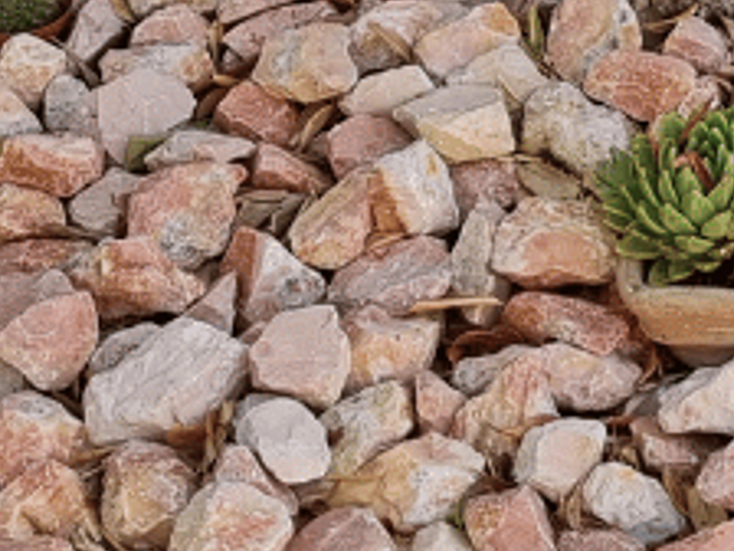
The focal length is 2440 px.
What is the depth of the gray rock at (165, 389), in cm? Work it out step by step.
Endpoints: (93, 443), (235, 338)
Physical size ≈ 19.5 cm
Size in pixels = √((235 - 93)² + (443 - 338)²) = 177 px
Depth = focal length × physical size / size in pixels = 2440 × 19.5 / 177 = 268.8 cm
